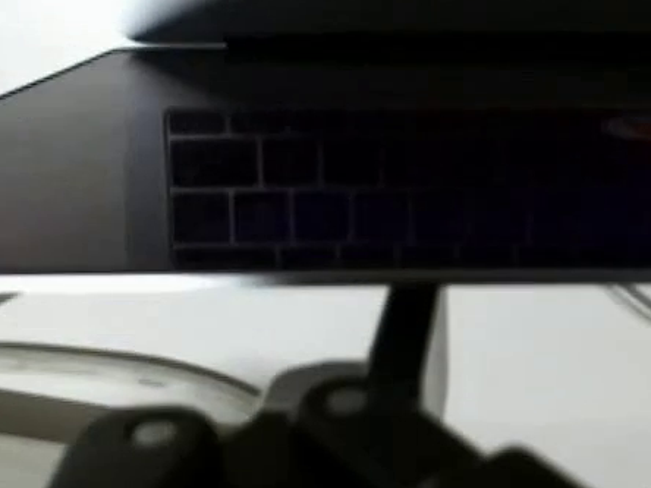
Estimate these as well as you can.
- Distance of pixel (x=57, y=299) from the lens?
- Approx. 39.6 cm
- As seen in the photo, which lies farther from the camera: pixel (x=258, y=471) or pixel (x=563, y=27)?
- Pixel (x=563, y=27)
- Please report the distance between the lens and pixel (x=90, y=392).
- Approx. 41.0 cm
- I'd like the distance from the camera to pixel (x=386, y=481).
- Approx. 10.2 cm
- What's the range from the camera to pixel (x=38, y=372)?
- Approx. 40.8 cm
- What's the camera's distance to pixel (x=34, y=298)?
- Approx. 39.7 cm
